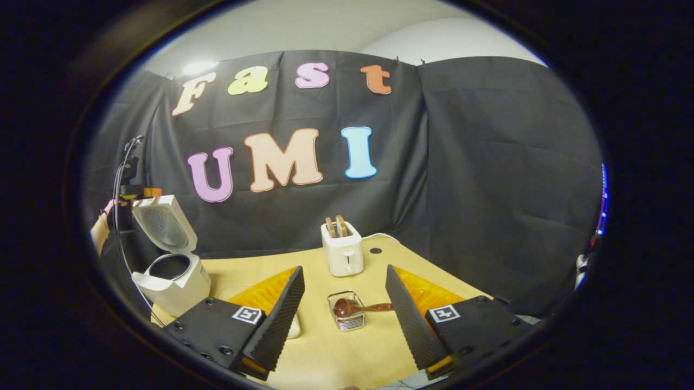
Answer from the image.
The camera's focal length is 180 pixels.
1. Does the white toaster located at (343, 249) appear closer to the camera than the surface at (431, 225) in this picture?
yes
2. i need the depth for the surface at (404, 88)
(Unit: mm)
877mm
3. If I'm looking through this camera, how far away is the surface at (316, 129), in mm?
776mm
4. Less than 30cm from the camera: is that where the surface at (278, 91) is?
no
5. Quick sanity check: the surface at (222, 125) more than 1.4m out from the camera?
no
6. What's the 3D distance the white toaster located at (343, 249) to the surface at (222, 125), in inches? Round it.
32in
